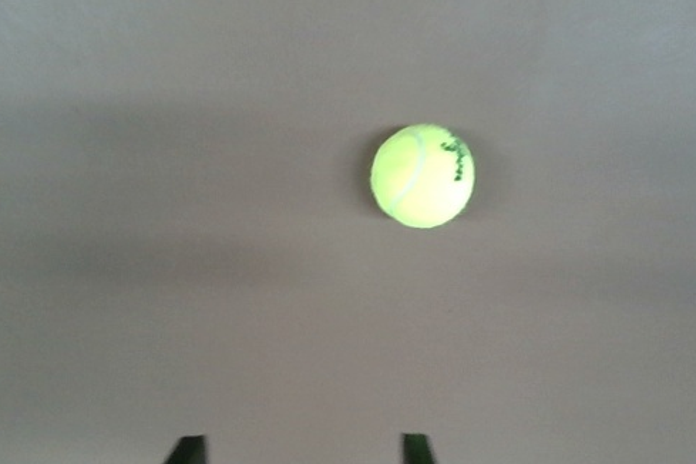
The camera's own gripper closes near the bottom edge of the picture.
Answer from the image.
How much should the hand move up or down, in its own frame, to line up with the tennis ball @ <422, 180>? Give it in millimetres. up by 92
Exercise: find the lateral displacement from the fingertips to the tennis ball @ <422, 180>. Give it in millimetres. right by 63
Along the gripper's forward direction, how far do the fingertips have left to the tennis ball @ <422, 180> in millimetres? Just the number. 194
